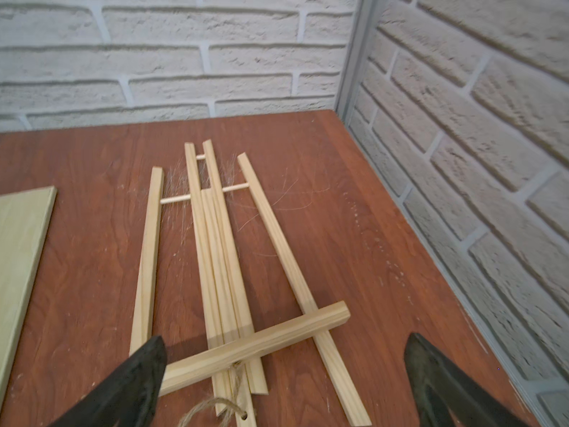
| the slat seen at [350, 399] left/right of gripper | Right |
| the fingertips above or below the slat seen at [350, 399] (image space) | Above |
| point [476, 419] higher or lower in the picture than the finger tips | Lower |
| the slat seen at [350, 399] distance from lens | 21.0 centimeters |
